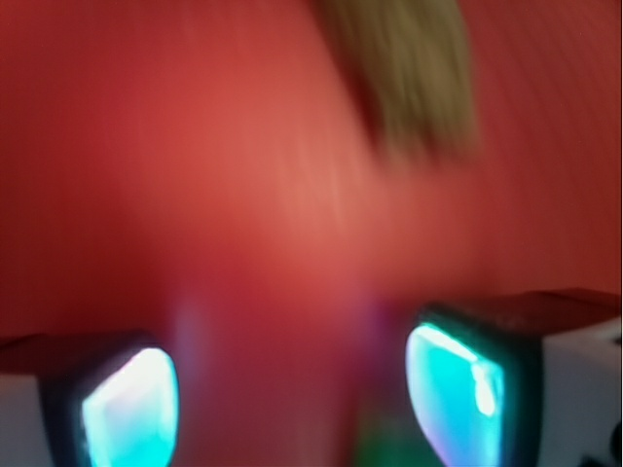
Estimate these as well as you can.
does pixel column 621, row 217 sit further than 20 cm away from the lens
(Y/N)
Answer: N
